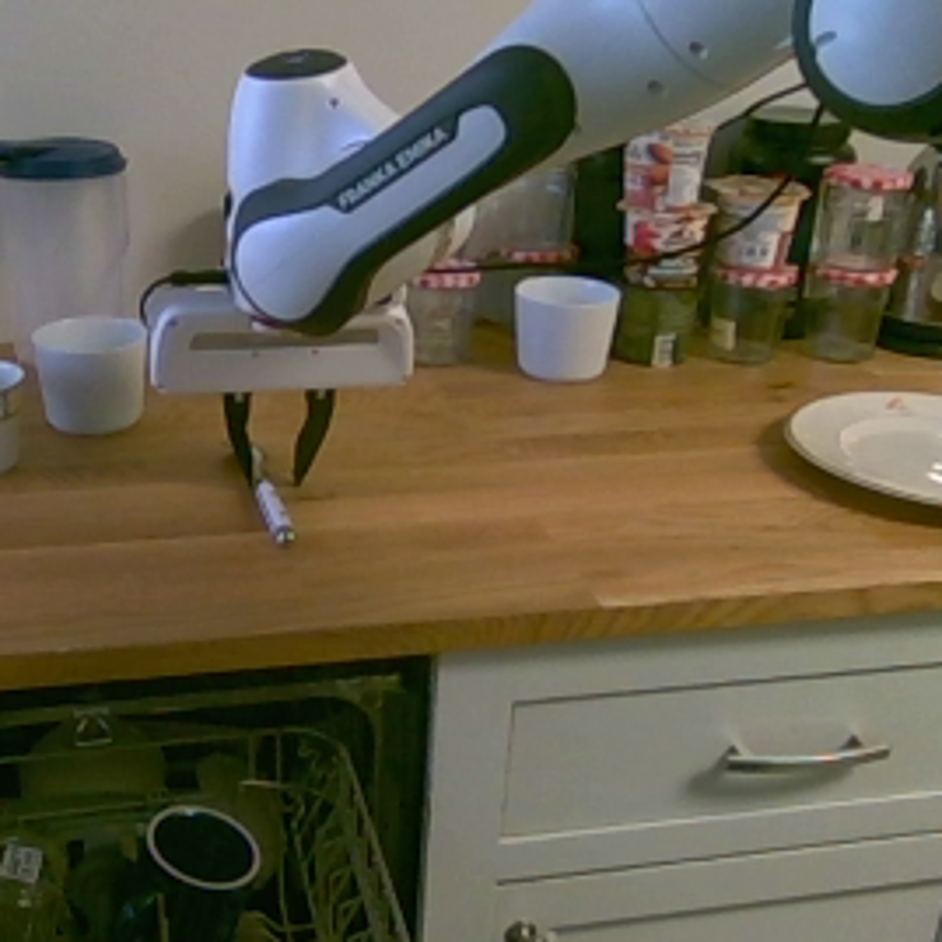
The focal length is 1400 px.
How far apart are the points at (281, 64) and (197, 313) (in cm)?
19.0
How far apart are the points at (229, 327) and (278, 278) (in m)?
0.186
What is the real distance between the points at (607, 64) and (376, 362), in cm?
37.4
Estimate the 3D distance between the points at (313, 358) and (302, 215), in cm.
23.5
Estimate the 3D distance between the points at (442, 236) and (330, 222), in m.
0.114
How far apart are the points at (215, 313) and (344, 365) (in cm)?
10.9
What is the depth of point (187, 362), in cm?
104.3
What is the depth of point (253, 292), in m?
0.866
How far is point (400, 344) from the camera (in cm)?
104.7
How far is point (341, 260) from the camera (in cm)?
82.5
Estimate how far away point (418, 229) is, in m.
0.792
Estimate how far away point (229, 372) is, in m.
1.053
